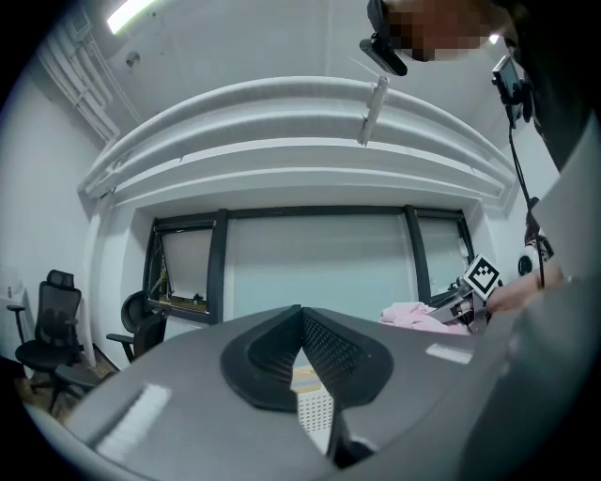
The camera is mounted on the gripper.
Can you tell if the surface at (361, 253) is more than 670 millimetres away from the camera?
Yes.
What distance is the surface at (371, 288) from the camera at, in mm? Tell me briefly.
About 1041 millimetres.
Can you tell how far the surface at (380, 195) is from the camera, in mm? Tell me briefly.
Approximately 1007 millimetres.
